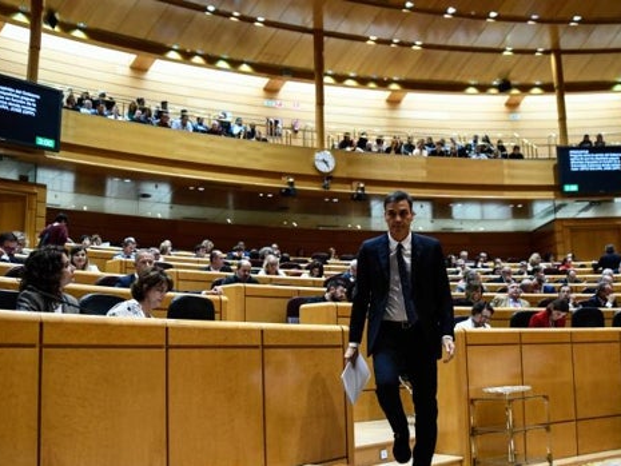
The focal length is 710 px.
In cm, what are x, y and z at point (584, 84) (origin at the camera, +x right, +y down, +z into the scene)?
(734, -398, 1923)

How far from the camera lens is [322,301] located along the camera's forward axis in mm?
6589

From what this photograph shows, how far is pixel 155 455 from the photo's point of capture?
2.54 meters

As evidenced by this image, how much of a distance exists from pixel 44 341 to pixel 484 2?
49.5ft

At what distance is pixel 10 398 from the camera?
2.15m

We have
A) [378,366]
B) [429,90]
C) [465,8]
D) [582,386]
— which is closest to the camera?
[378,366]

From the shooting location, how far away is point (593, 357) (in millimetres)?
5493

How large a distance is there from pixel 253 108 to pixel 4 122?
313 inches

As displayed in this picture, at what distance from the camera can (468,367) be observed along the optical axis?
4628 millimetres

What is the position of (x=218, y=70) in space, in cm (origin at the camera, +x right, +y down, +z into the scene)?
(-228, -403, 1759)

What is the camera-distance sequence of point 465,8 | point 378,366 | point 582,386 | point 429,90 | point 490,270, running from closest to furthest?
point 378,366, point 582,386, point 490,270, point 465,8, point 429,90

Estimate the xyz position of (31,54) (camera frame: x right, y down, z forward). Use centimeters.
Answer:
(-503, -323, 1275)

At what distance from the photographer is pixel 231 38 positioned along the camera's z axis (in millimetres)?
16205

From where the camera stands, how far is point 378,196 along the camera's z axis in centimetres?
1644

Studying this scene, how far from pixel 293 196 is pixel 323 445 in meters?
12.6

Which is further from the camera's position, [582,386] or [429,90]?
[429,90]

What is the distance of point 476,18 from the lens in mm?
15967

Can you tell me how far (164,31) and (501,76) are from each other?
351 inches

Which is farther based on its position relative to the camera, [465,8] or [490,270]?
[465,8]

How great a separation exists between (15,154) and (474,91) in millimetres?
12101

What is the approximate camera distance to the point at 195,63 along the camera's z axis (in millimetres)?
16658

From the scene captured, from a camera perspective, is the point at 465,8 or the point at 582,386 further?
the point at 465,8

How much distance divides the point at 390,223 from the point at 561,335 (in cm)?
275
